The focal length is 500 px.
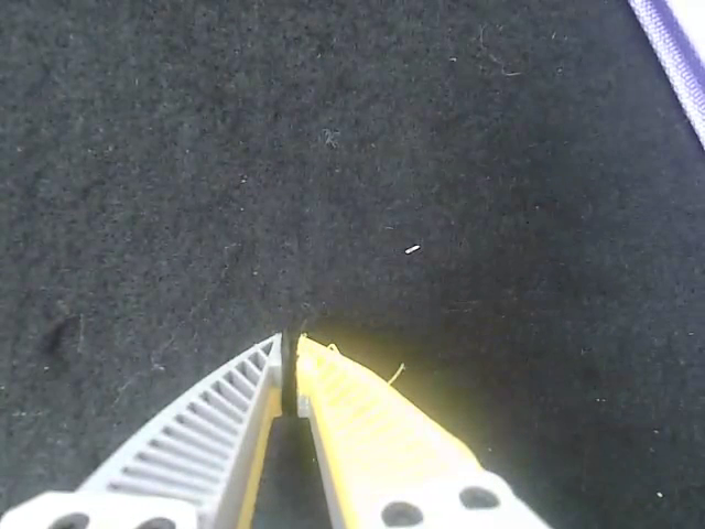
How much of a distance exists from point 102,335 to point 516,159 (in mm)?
133

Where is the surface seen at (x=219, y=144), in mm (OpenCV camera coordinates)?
(-36, -34, 150)

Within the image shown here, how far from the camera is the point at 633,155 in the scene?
0.519ft

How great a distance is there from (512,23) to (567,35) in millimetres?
18

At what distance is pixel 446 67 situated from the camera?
0.159 m

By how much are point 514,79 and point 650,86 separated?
4.5cm

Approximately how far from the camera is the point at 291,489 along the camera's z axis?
5.02 inches

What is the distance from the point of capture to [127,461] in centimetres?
8.4

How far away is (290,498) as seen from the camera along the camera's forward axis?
0.127 meters

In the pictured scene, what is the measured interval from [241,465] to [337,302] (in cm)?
6.4

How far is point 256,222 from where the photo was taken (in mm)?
148

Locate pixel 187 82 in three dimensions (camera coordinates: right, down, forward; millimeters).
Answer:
(-47, -54, 154)

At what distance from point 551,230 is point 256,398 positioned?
0.339 feet

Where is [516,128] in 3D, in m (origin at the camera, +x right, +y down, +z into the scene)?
(0.055, -0.041, 0.157)

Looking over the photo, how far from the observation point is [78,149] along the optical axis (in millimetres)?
149

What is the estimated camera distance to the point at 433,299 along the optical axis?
0.148 meters

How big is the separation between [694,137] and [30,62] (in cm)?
20.8

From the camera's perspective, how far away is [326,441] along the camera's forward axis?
0.307 feet
